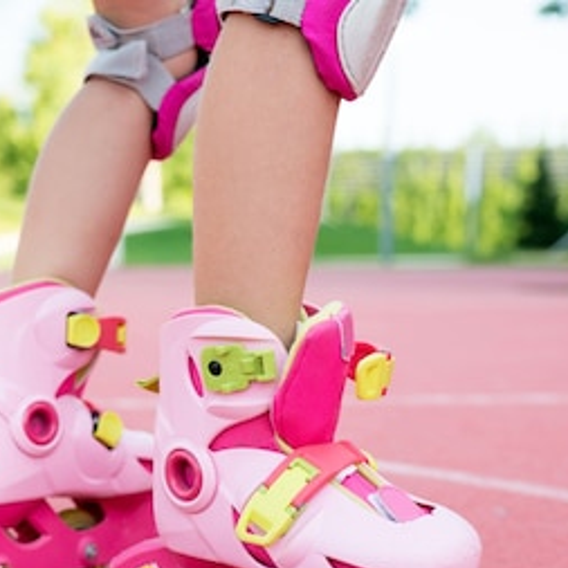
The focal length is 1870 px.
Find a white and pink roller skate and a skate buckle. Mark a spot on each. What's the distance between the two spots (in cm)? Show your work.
White and pink roller skate: pixel (299, 519), depth ≈ 113.5 cm
Skate buckle: pixel (292, 490), depth ≈ 113.8 cm
Difference across the image ≈ 1.8 cm
Depth difference = 113.8 - 113.5 = 0.3 cm
Distance = √(difference across the image² + depth difference²) = √(1.8² + 0.3²) = 1.8 cm
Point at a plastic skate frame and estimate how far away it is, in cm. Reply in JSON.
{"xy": [28, 544], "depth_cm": 134.4}
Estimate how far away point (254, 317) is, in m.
1.179
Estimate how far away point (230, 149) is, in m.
1.178
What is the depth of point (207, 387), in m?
1.169
